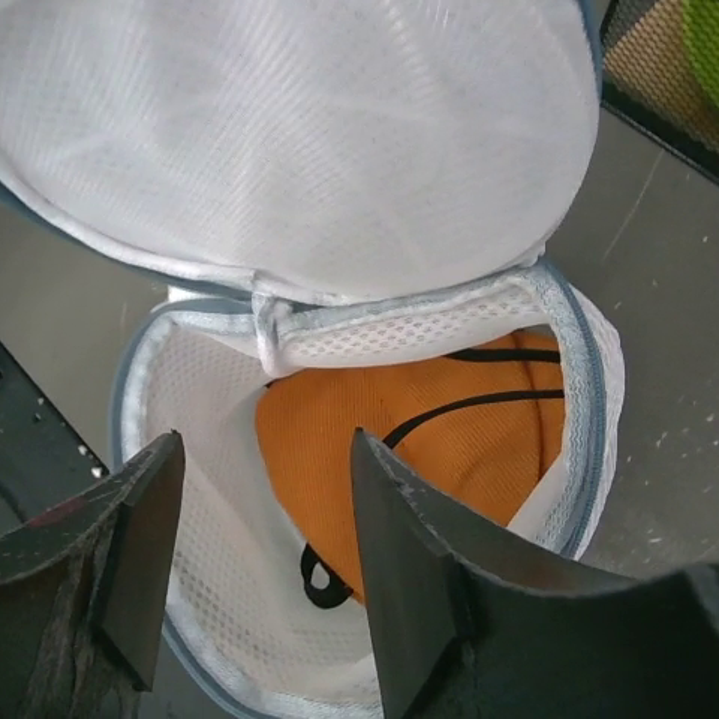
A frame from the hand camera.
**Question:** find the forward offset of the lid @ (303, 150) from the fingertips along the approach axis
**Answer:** ~0.041 metres

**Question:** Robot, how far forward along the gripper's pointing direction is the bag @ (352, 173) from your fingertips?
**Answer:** ~0.039 metres

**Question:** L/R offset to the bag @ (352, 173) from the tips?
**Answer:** right by 0.020 metres

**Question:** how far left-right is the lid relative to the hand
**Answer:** right by 0.009 metres

